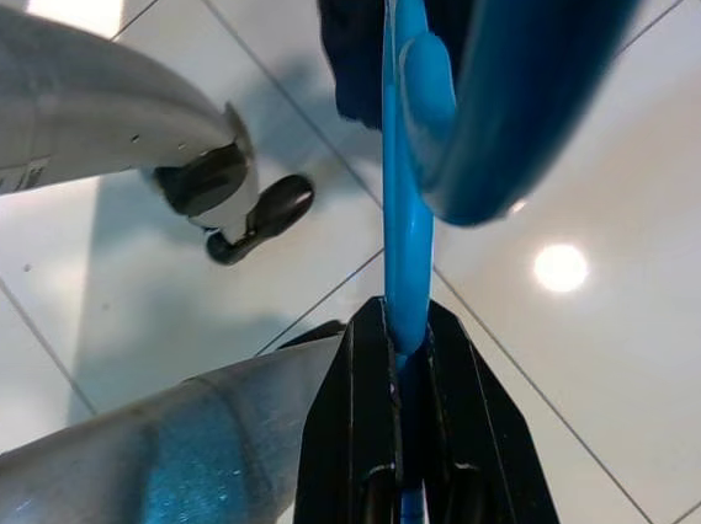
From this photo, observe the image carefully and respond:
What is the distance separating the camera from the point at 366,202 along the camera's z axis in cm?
75.3

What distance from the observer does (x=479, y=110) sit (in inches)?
2.61

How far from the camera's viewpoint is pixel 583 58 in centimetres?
6.3

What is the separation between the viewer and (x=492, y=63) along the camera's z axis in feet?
0.210

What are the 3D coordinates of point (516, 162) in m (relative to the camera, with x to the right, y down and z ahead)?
(0.023, -0.014, 0.068)

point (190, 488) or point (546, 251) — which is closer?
point (190, 488)

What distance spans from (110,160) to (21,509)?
0.234m

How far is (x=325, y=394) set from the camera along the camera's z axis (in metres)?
0.077

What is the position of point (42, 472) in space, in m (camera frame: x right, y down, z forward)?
(-0.099, 0.068, 0.163)

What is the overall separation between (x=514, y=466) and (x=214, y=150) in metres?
0.401

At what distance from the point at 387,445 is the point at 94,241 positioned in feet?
2.906

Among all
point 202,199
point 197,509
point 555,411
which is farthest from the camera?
point 555,411

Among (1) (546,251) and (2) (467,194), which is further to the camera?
(1) (546,251)

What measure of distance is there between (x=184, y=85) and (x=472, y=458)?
0.364 metres

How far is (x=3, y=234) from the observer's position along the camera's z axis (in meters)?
0.859

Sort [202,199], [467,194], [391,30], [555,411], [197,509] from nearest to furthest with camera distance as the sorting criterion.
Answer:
[467,194], [391,30], [197,509], [202,199], [555,411]

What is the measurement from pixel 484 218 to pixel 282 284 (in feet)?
2.337

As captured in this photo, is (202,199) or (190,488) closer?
(190,488)

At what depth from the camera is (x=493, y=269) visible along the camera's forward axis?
731 millimetres

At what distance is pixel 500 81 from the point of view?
6.4 cm

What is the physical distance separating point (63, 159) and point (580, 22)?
304 mm

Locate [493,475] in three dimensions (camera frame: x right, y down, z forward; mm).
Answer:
(19, 28, 66)

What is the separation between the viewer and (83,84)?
0.896 ft
